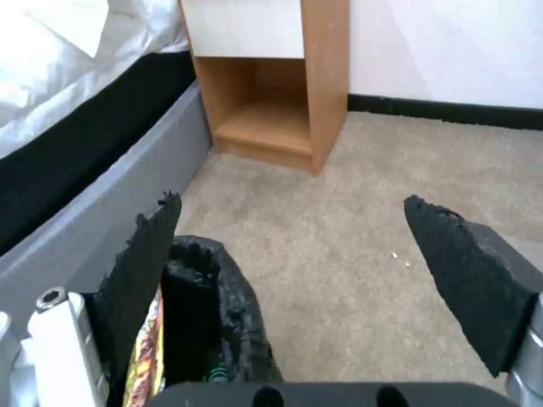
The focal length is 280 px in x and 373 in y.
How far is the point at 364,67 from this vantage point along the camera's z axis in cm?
94.7

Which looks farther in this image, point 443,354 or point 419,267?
point 419,267

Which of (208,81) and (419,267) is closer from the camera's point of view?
(419,267)

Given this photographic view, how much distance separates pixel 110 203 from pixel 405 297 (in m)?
0.713

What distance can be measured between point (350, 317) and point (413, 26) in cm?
68.2

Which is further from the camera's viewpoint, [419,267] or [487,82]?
[487,82]

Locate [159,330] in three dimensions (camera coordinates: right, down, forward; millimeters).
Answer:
(-135, 113, 329)

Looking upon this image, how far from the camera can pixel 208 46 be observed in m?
0.795

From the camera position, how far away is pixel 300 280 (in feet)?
2.102

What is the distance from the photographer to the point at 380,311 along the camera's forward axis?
56.4 cm

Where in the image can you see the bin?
(227, 305)

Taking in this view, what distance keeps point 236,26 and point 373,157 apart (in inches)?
19.32

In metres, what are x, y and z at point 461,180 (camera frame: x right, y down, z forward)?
(0.508, -0.049, 0.737)

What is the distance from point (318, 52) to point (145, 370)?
669 millimetres

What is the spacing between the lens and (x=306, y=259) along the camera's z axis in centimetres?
67.2

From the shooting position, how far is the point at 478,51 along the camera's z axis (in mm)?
776

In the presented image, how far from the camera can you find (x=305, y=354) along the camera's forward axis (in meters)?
0.540

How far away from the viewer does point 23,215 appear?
587mm
